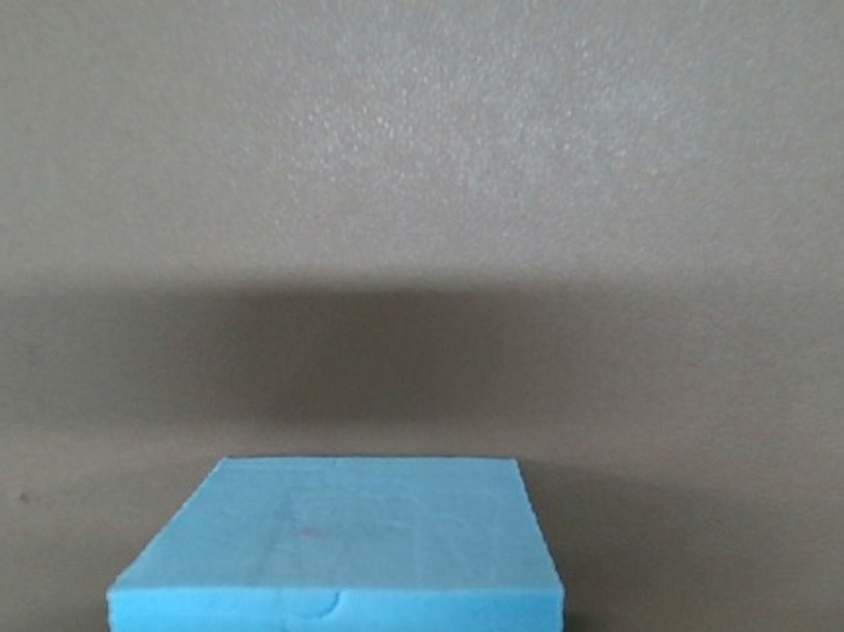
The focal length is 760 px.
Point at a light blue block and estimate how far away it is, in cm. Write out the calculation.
Position in the image: (377, 597)
Edges: (110, 600), (562, 600)
Span in pixels = 562 - 110 = 452 px
Real span ≈ 6.1 cm
Depth = focal length · real span / span in pixels = 760 · 6.1 / 452 = 10.3 cm
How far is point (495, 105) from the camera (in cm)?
13.6
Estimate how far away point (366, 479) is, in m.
0.143
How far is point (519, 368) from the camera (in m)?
0.147
